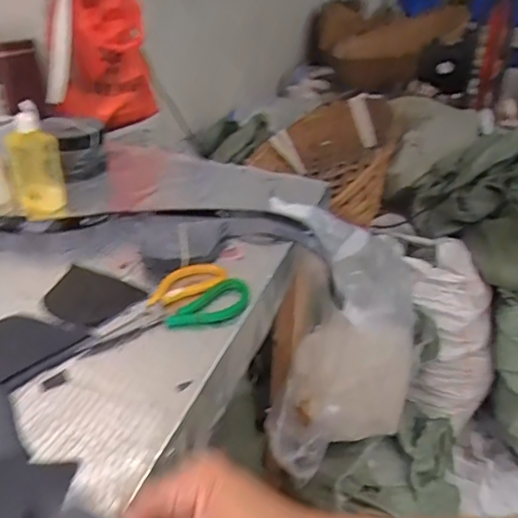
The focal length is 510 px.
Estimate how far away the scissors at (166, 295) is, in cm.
55.2
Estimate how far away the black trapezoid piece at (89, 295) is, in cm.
57.9
